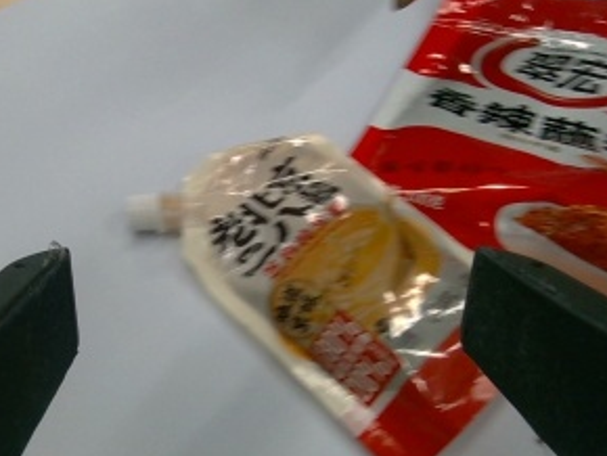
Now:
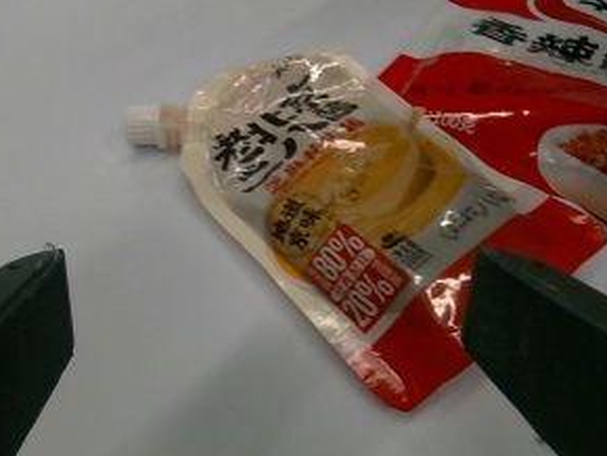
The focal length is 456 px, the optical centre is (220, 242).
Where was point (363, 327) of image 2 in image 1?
[366, 401]
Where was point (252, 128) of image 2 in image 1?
[243, 209]
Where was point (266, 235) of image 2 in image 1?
[271, 318]
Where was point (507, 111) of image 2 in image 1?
[467, 188]
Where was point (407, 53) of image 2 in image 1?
[374, 124]
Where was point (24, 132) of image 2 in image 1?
[24, 221]
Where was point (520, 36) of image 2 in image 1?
[470, 105]
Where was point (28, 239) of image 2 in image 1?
hidden
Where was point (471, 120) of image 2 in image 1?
[438, 197]
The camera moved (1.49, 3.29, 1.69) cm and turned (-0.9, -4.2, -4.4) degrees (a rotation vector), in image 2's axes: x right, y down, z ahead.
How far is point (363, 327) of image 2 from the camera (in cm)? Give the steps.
In image 1: (366, 401)
Lens distortion: small
Without the rotation = (366, 401) rotated by (0.9, 4.2, 4.4) degrees = (390, 409)
Parallax in y = 409 - 327 = 82 px
Pixels from centre = 409 - 242 = 167 px
Depth = (focal length * move down - pixels from centre * move ahead) / parallax = (456 * 3.29 - 167 * 1.69) / 82 = (1500.24 - 282.23) / 82 = 1218.01 / 82 = 14.9 cm
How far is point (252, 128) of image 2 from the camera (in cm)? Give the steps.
In image 1: (243, 209)
Lens distortion: small
Without the rotation = (243, 209) rotated by (0.9, 4.2, 4.4) degrees = (279, 205)
Parallax in y = 205 - 128 = 77 px
Pixels from centre = 205 - 242 = -37 px
Depth = (focal length * move down - pixels from centre * move ahead) / parallax = (456 * 3.29 - (-37) * 1.69) / 77 = (1500.24 - (-62.53)) / 77 = 1562.77 / 77 = 20.3 cm
